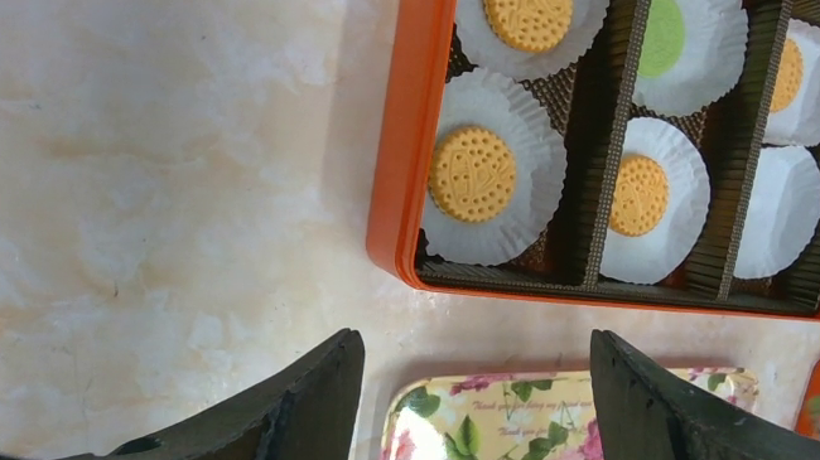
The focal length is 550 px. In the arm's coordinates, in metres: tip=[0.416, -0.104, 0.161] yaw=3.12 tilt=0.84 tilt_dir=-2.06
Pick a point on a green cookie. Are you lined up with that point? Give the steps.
Green cookie: pixel (664, 35)
Going straight down, the gripper lands at: (346, 272)
Error right in the image ~ 0.182 m
Error up in the image ~ 0.131 m
Image right, in the arm's axes = (cos(yaw), sin(yaw)) = (cos(3.12), sin(3.12)) = (-1.000, 0.022)
Image up, in the arm's axes = (-sin(yaw), cos(yaw)) = (-0.022, -1.000)
Move = error right * image right + error up * image up = 0.182 * (-1.000, 0.022) + 0.131 * (-0.022, -1.000) = (-0.185, -0.127) m
Target = tip + move = (0.416, -0.104) + (-0.185, -0.127) = (0.231, -0.231) m
Length of the move = sqrt((-0.185)**2 + (-0.127)**2) = 0.224 m
Lined up (within 0.02 m)? 0.224 >= 0.02, so no
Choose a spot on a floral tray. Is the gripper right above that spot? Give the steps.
Floral tray: pixel (493, 449)
Going straight down, the gripper lands at: (346, 272)
Error right in the image ~ 0.085 m
Error up in the image ~ -0.113 m
Image right, in the arm's axes = (cos(yaw), sin(yaw)) = (cos(3.12), sin(3.12)) = (-1.000, 0.022)
Image up, in the arm's axes = (-sin(yaw), cos(yaw)) = (-0.022, -1.000)
Move = error right * image right + error up * image up = 0.085 * (-1.000, 0.022) + (-0.113) * (-0.022, -1.000) = (-0.083, 0.115) m
Target = tip + move = (0.416, -0.104) + (-0.083, 0.115) = (0.333, 0.011) m
Length of the move = sqrt((-0.083)**2 + 0.115**2) = 0.142 m
Lined up (within 0.02 m)? 0.142 >= 0.02, so no
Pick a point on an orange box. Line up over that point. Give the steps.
Orange box: pixel (813, 301)
Going straight down, the gripper lands at: (346, 272)
Error right in the image ~ 0.317 m
Error up in the image ~ -0.035 m
Image right, in the arm's axes = (cos(yaw), sin(yaw)) = (cos(3.12), sin(3.12)) = (-1.000, 0.022)
Image up, in the arm's axes = (-sin(yaw), cos(yaw)) = (-0.022, -1.000)
Move = error right * image right + error up * image up = 0.317 * (-1.000, 0.022) + (-0.035) * (-0.022, -1.000) = (-0.316, 0.042) m
Target = tip + move = (0.416, -0.104) + (-0.316, 0.042) = (0.100, -0.062) m
Length of the move = sqrt((-0.316)**2 + 0.042**2) = 0.319 m
Already lined up (within 0.02 m)? 0.319 >= 0.02, so no
